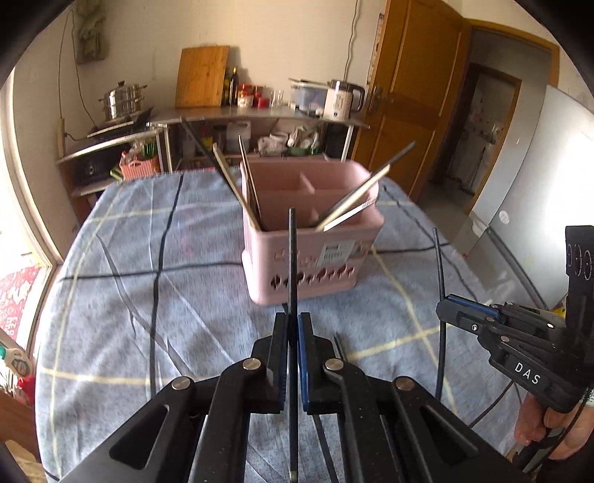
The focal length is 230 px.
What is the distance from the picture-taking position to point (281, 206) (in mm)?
231

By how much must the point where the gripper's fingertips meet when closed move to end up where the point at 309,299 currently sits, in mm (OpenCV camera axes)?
(19, 14, 154)

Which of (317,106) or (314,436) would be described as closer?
(314,436)

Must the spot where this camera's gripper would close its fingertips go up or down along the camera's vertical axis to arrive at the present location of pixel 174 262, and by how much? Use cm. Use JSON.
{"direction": "up", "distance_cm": 3.2}

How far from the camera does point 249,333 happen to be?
241 mm

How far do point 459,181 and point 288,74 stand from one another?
3120mm

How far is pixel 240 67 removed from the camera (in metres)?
1.046

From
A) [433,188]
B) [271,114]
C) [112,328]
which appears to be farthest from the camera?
[433,188]

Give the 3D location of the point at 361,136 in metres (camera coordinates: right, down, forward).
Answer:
(0.433, -0.791, 1.268)

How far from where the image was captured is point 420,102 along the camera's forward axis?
1.102m

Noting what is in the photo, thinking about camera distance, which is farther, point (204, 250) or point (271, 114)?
point (271, 114)

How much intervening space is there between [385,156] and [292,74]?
34.32 inches

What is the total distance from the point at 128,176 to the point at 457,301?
4.593 ft

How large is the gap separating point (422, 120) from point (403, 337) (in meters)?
1.654

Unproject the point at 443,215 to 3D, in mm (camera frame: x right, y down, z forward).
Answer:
(1642, -493, 2101)

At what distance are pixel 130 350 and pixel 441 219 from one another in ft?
8.426

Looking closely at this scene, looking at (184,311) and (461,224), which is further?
(461,224)

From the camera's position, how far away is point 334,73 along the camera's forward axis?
1191mm

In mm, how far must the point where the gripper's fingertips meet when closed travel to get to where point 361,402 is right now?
75

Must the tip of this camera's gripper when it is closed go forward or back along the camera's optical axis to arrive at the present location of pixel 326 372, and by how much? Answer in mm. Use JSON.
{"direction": "back", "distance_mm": 54}

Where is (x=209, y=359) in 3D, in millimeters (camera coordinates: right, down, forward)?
(-90, 105, 213)

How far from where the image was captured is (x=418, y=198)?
179.5 centimetres

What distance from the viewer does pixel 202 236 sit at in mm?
331

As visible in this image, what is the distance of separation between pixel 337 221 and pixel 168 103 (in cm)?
155.9

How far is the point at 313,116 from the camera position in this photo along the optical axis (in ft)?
3.456

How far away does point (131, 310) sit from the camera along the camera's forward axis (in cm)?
22.9

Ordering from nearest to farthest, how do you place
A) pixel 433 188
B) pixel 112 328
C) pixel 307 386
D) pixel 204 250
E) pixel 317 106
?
1. pixel 307 386
2. pixel 112 328
3. pixel 204 250
4. pixel 317 106
5. pixel 433 188
